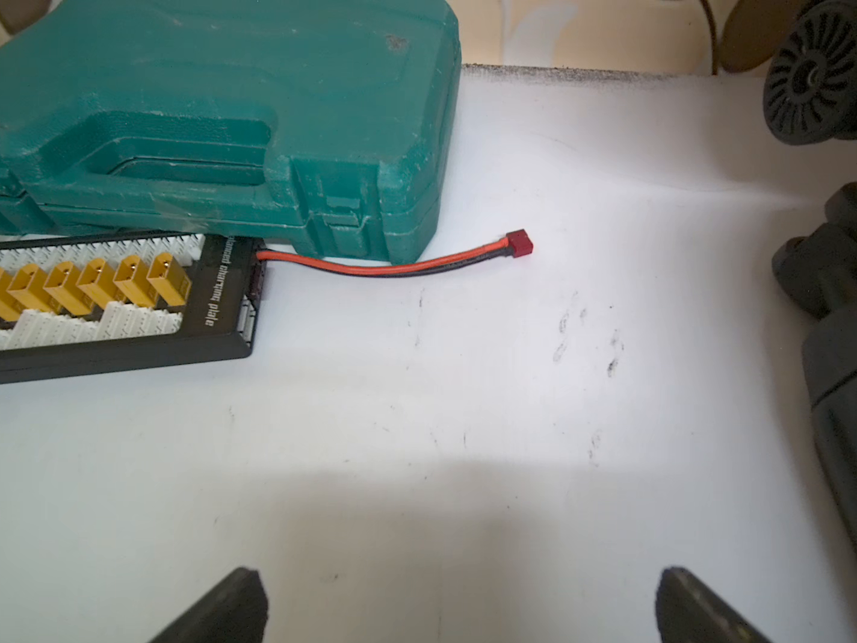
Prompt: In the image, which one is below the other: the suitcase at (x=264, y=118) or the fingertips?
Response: the fingertips

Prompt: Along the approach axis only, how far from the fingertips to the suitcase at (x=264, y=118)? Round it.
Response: about 16cm

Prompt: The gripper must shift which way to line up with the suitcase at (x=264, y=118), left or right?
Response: left

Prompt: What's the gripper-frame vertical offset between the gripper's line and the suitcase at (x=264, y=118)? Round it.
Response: up by 10cm

